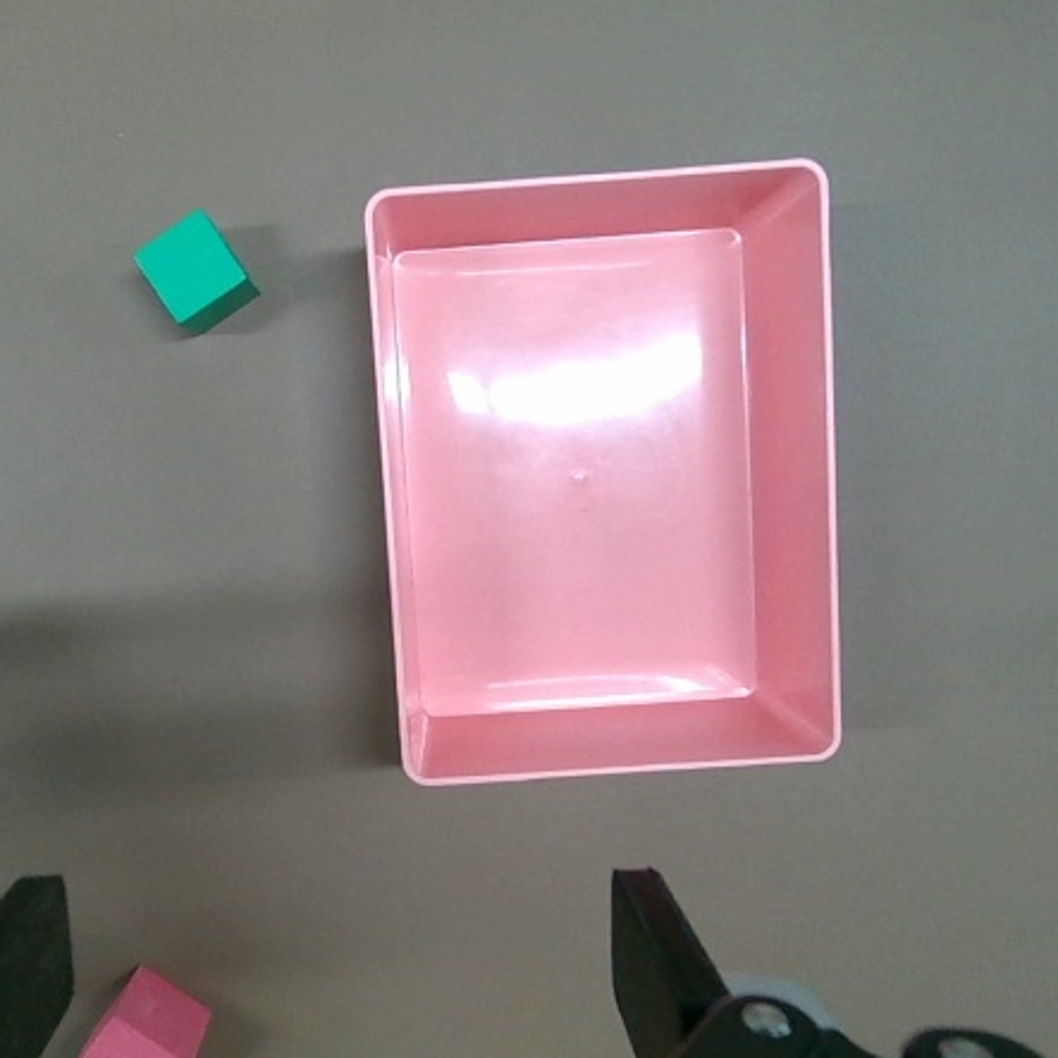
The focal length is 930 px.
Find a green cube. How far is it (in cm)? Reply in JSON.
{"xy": [192, 266], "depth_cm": 53.2}
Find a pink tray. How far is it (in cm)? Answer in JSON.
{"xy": [605, 345], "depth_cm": 57.4}
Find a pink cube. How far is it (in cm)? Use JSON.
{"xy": [139, 1054], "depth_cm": 57.2}
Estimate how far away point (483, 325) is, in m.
0.575
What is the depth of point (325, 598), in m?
0.597
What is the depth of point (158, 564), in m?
0.597
